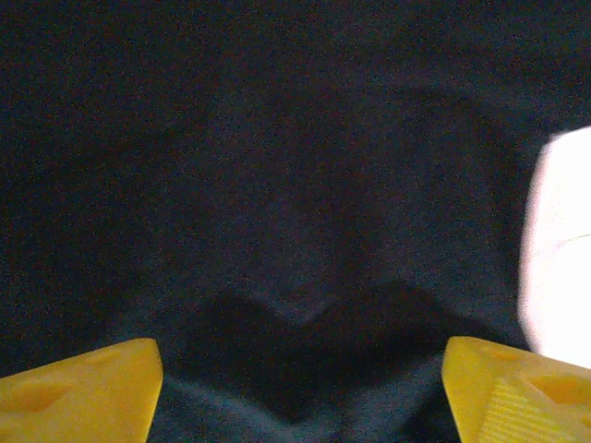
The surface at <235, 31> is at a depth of 10.6 centimeters.
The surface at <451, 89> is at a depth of 12.0 centimeters.
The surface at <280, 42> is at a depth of 10.8 centimeters.
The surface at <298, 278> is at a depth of 12.6 centimeters.
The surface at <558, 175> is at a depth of 13.8 centimeters.
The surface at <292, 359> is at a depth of 13.3 centimeters.
